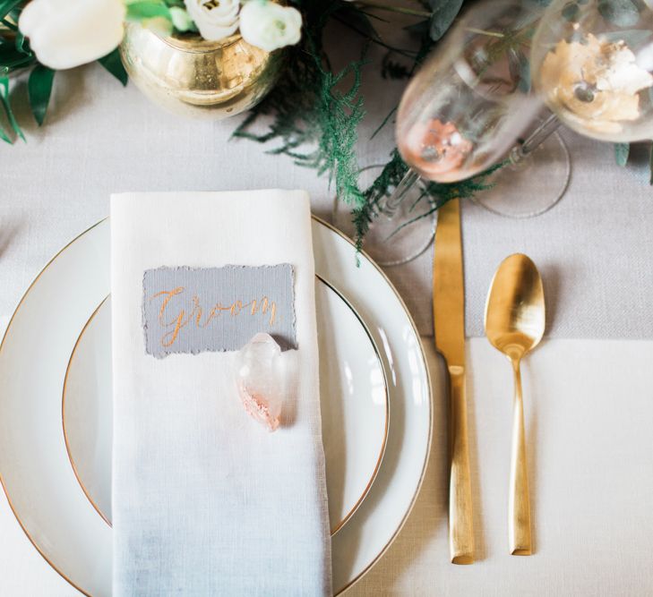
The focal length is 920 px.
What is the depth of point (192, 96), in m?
0.576
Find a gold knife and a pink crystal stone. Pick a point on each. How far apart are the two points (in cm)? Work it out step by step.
Gold knife: pixel (457, 373), depth ≈ 62.0 cm
Pink crystal stone: pixel (262, 379), depth ≈ 56.9 cm
Gap in the image plane ≈ 12.8 cm
Depth gap = 62.0 − 56.9 = 5.1 cm
Total distance = √(gap in the image plane² + depth gap²) = √(12.8² + 5.1²) = 13.8 cm
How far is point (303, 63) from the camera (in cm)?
65.3
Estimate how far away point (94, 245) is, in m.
0.604
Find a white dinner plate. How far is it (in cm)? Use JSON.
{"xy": [337, 396], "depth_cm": 59.7}
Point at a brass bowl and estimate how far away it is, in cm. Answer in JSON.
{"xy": [199, 72], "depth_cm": 56.1}
